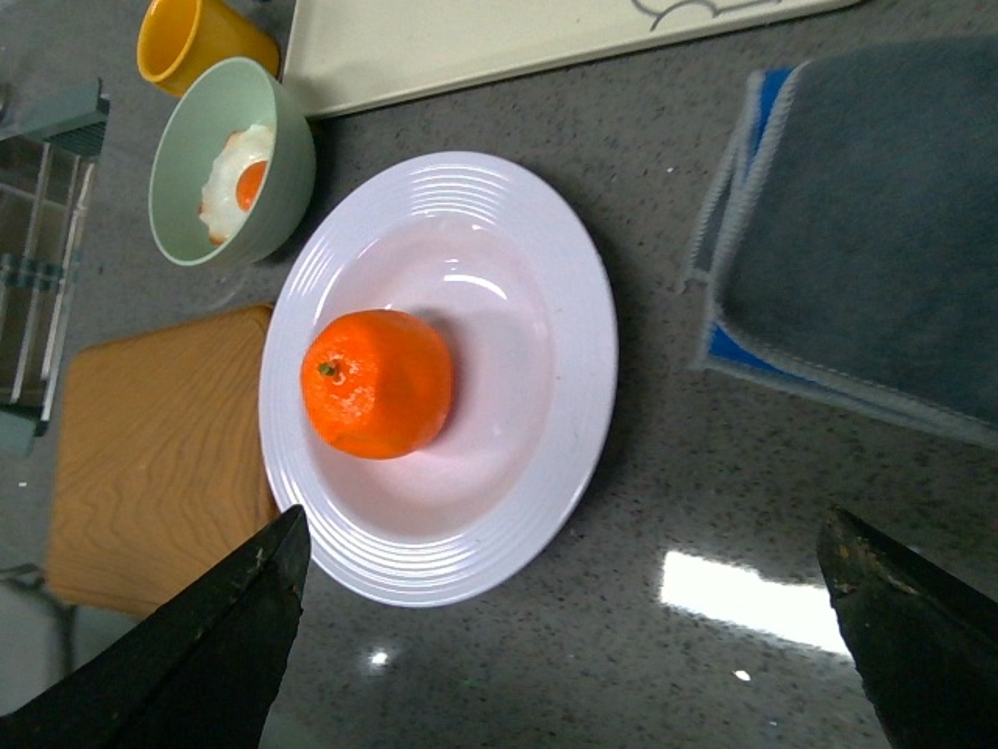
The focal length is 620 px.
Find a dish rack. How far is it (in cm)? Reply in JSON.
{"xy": [50, 155], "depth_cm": 71.2}
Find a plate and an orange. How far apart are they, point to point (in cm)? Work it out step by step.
Plate: at (459, 241), depth ≈ 32.1 cm
Orange: at (376, 370), depth ≈ 28.1 cm
Difference across the image ≈ 7.6 cm
Depth difference = 32.1 - 28.1 = 4.0 cm
Total distance = sqrt(difference across the image^2 + depth difference^2) = sqrt(7.6^2 + 4.0^2) = 8.6 cm
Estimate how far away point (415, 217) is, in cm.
32.7
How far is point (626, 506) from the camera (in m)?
0.271
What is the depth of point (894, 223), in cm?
21.7
